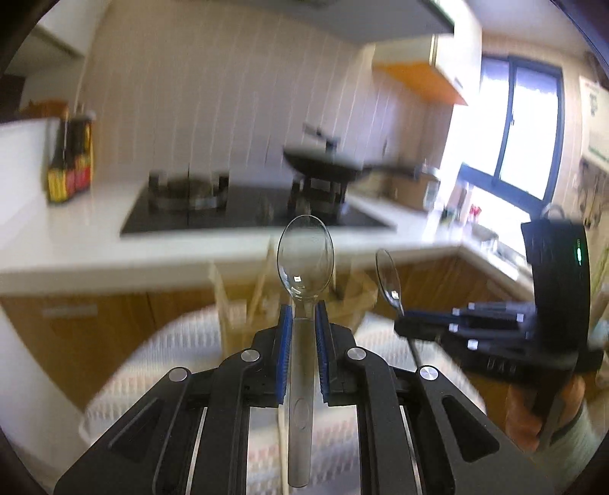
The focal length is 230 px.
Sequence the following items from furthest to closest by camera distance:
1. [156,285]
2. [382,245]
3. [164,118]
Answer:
[164,118] > [382,245] > [156,285]

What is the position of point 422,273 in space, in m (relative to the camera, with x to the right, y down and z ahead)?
(0.426, 0.077, 0.764)

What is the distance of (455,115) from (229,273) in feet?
4.94

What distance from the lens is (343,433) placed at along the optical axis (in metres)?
0.23

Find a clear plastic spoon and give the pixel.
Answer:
(305, 259)

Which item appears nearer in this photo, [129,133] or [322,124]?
[129,133]

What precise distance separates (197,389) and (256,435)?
0.757ft

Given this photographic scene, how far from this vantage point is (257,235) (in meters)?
0.44

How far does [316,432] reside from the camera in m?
0.23

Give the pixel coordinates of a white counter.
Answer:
(76, 243)

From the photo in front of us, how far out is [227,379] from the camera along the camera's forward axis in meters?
0.07

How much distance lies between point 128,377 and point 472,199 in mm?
1580

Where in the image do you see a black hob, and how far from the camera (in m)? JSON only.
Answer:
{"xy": [247, 213], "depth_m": 0.533}

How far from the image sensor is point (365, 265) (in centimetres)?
53.4

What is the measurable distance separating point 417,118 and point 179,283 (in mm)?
1491

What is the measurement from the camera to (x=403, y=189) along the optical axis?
42.81 inches

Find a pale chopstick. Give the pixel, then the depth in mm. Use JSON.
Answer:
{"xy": [282, 438], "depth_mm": 218}

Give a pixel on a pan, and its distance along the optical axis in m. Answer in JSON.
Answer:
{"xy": [324, 163], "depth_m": 0.613}

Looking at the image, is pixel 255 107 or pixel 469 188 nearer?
pixel 255 107

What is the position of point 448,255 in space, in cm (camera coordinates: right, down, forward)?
(56.0, 1.1, 78.9)

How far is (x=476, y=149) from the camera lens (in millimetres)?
1126

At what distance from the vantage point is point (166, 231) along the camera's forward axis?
375mm
